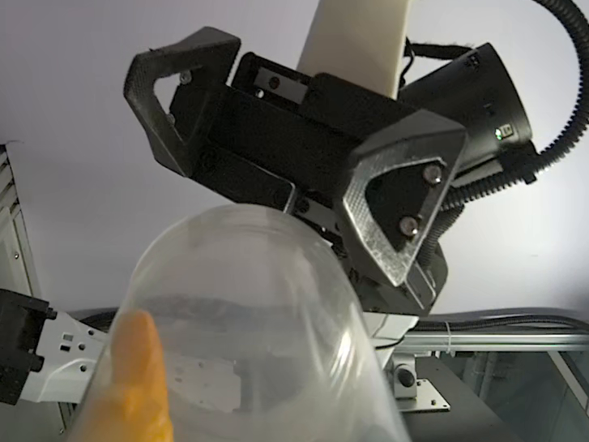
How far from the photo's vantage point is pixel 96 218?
744 millimetres

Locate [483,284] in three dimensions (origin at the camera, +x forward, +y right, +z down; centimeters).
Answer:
(83.3, 26.2, 8.3)

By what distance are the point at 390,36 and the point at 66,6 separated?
0.510 m

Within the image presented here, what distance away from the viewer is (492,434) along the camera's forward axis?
2.513ft

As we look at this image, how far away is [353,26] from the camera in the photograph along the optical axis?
0.752ft

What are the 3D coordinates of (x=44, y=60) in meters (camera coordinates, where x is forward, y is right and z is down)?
(0.627, -0.309, -0.185)

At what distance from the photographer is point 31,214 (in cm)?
73.1

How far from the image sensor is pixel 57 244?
2.488 feet

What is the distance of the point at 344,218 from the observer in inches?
6.63

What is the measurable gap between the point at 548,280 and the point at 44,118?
73.0 cm

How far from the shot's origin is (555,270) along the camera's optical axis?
83.5 cm

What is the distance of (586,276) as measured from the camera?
0.845 meters

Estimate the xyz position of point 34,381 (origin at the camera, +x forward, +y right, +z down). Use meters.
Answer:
(0.430, -0.217, 0.124)

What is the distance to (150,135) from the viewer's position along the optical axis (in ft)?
0.650
